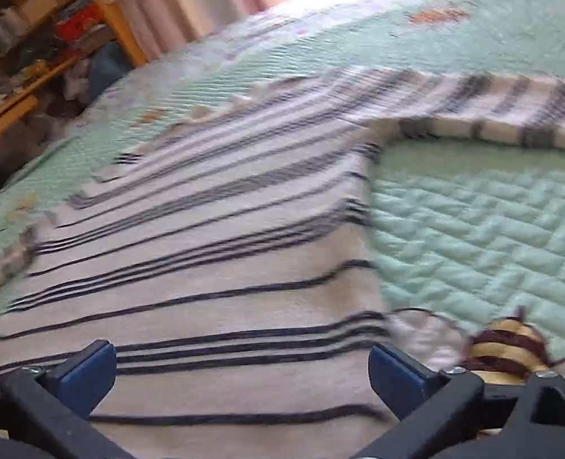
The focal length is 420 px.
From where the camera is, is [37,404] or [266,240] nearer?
[37,404]

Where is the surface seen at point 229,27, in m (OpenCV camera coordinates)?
(-0.190, -0.783, 1.498)

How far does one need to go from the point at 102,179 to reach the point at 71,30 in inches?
78.24

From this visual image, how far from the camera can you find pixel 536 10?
0.482m

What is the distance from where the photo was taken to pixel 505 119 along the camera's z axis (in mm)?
281

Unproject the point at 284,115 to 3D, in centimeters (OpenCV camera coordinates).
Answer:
(0.4, -12.7, 46.2)

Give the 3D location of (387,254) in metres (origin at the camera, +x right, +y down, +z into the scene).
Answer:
(0.063, 0.015, 0.246)

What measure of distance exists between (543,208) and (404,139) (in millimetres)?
146

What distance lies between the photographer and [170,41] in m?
2.258

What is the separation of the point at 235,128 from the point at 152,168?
0.118 meters

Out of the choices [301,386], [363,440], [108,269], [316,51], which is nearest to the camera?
[363,440]

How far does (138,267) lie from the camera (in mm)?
332

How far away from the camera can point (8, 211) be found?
2.552 feet

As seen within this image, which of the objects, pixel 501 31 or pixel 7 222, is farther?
pixel 7 222

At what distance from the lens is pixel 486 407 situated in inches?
3.16

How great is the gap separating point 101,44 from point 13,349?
227.7 cm

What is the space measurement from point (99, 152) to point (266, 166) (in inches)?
21.06

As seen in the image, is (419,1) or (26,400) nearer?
(26,400)

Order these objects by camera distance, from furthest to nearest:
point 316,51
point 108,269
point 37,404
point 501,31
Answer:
point 316,51 → point 501,31 → point 108,269 → point 37,404

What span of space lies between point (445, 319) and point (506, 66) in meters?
0.322

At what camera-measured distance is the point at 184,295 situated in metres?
0.275

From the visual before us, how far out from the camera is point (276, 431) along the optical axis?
17.2cm

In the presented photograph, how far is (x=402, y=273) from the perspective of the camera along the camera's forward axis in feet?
0.753
